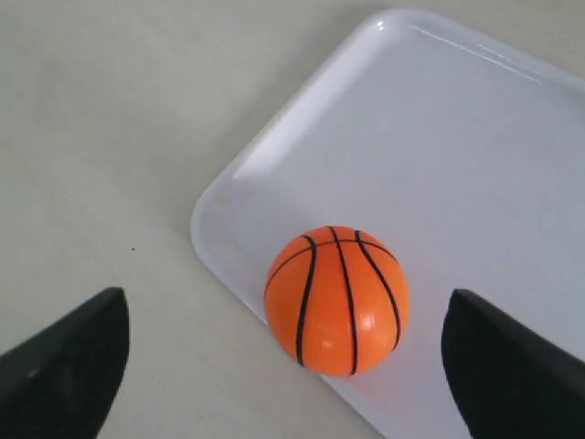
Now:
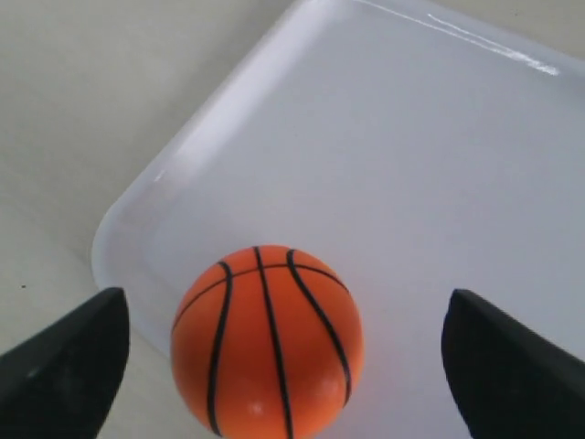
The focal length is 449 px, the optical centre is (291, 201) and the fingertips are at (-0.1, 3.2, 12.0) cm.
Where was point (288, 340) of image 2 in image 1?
[359, 297]
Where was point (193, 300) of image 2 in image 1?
[285, 262]
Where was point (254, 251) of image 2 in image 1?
[330, 229]
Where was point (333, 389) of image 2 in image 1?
[388, 336]
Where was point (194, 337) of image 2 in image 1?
[286, 290]
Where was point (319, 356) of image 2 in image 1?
[380, 311]
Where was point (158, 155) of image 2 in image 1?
[242, 150]
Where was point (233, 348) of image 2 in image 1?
[317, 300]
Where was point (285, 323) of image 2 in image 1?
[357, 284]
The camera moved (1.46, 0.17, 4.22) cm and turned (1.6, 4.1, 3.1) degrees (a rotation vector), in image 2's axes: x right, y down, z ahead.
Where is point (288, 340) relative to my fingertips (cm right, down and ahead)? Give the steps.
In image 1: (359, 297)
Lens distortion: small
Corrected for the turn = (359, 297) rotated by (-1.6, -4.1, -3.1) degrees = (332, 306)
Parallax in x = 332 - 288 = 44 px
Pixels from centre = 332 - 291 = 41 px
Depth = (focal length · move right - pixels from centre · move ahead) / parallax = (449 · 1.46 - 41 · 4.22) / 44 = (655.54 - 173.02) / 44 = 482.52 / 44 = 11.0 cm
Right of the camera = (x - centre x) · depth / focal length = (288 - 291) · 11.0 / 449 = -0.1 cm
Down from the camera = (y - centre y) · depth / focal length = (340 - 201) · 11.0 / 449 = 3.4 cm
Offset = (right, down, depth) - fingertips = (-0.1, 3.4, 11.0) - (-0.1, 3.2, 12.0) = (0.0, 0.2, -1.0) cm
Between the fingers? yes
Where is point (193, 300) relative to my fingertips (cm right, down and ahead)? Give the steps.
In image 1: (285, 262)
Lens distortion: small
Corrected for the turn = (285, 262) rotated by (-1.6, -4.1, -3.1) degrees = (256, 276)
Parallax in x = 256 - 193 = 63 px
Pixels from centre = 256 - 291 = -35 px
Depth = (focal length · move right - pixels from centre · move ahead) / parallax = (449 · 1.46 - (-35) · 4.22) / 63 = (655.54 - (-147.7)) / 63 = 803.24 / 63 = 12.7 cm
Right of the camera = (x - centre x) · depth / focal length = (193 - 291) · 12.7 / 449 = -2.8 cm
Down from the camera = (y - centre y) · depth / focal length = (300 - 201) · 12.7 / 449 = 2.8 cm
Offset = (right, down, depth) - fingertips = (-2.8, 2.8, 12.7) - (-0.1, 3.2, 12.0) = (-2.7, -0.4, 0.7) cm
Between the fingers? maybe
